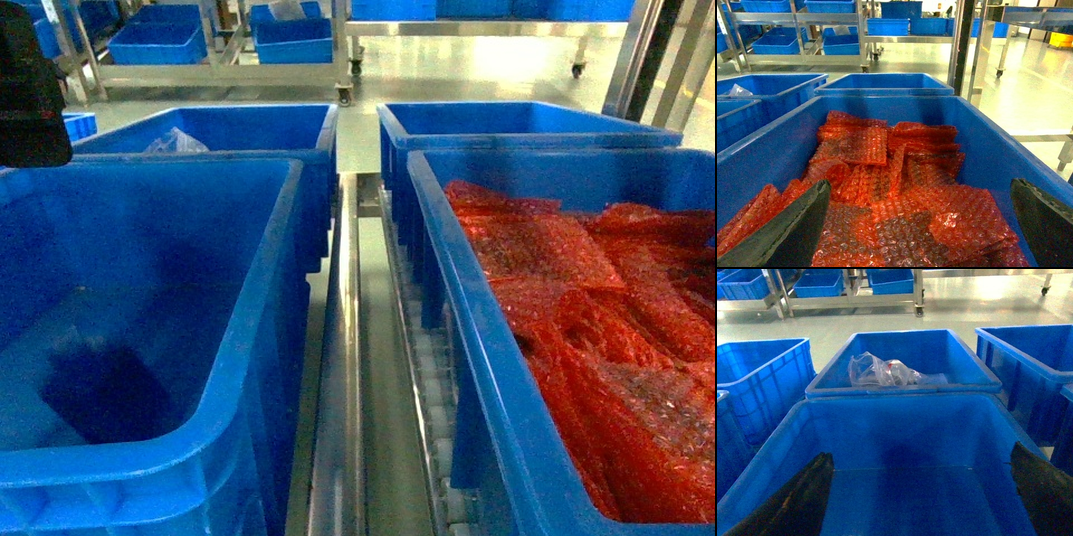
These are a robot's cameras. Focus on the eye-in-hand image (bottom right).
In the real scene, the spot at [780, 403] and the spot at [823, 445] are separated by two hundred eighty-six millimetres, point to point.
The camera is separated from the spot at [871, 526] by three hundred forty-four millimetres.
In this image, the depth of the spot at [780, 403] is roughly six hundred seven millimetres.
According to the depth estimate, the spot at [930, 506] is three hundred sixty-seven millimetres from the camera.
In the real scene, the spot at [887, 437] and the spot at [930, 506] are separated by one hundred thirty-seven millimetres, point to point.
